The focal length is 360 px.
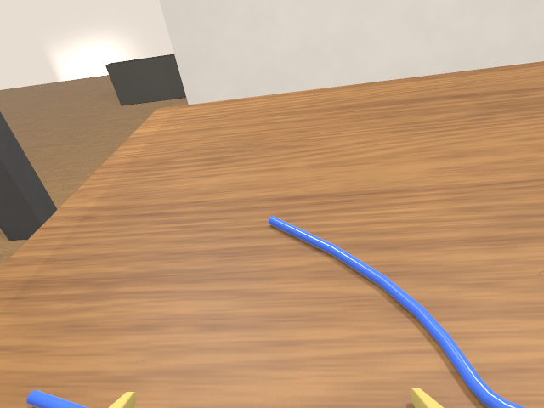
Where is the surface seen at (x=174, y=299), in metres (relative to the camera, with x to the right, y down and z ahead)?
(-0.050, 0.049, 0.183)

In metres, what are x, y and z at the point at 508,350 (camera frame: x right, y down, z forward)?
(0.090, 0.055, 0.136)

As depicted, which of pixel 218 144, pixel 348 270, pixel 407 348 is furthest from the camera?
pixel 218 144

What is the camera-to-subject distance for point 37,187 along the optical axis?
1.573 meters

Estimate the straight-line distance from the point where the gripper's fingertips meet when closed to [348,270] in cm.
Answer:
7.6

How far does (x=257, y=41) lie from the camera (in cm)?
54.8

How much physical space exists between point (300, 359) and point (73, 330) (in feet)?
0.370

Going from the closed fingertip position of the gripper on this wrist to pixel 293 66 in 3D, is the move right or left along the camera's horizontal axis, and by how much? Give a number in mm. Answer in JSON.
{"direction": "right", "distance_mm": 33}

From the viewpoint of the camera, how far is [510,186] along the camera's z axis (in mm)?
220

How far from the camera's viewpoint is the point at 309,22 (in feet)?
1.731

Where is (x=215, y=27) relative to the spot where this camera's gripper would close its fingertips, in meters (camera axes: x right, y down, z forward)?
(-0.086, -0.332, 0.417)

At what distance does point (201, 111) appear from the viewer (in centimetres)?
42.9

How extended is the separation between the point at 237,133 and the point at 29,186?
1.541 m

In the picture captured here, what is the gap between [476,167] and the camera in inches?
9.54

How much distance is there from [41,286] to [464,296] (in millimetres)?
223

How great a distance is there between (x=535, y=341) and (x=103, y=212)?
26.3cm

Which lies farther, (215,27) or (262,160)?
(215,27)

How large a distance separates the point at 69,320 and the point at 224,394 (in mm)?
96

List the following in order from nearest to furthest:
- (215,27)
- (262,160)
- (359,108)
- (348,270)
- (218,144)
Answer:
(348,270), (262,160), (218,144), (359,108), (215,27)

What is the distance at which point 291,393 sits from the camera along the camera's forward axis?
0.135 m

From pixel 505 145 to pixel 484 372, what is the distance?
0.190 m

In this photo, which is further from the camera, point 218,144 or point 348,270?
point 218,144

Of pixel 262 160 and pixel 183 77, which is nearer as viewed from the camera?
pixel 262 160

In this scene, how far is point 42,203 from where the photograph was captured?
62.79 inches

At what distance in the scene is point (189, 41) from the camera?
1.823 feet

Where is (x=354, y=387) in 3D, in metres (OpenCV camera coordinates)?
(0.030, 0.068, 0.133)
